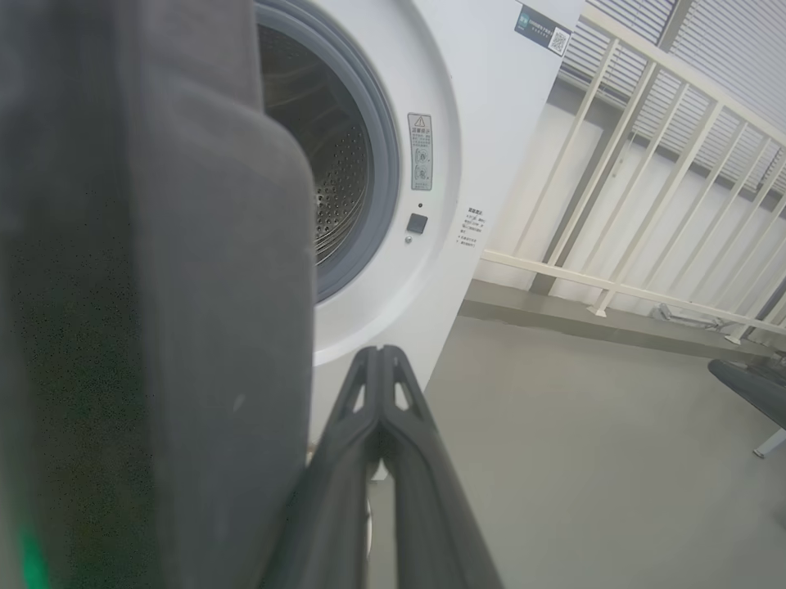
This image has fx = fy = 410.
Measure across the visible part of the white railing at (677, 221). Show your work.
Real size ≈ 83.5 cm
Opposite edges: (640, 298), (736, 100)
Apparent size = √((736 − 640)² + (298 − 100)²) = 220 px
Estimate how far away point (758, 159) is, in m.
1.631
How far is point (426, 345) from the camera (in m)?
0.573
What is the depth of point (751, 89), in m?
1.542
